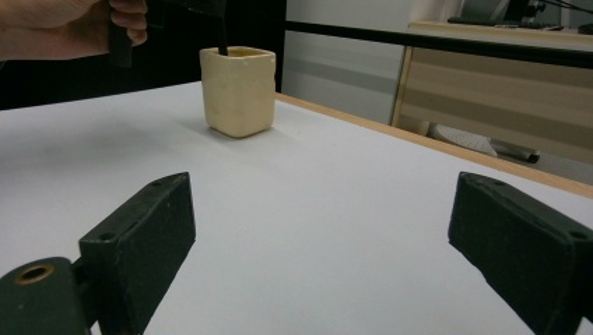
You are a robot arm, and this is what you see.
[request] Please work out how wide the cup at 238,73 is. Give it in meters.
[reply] Maybe 0.098m.
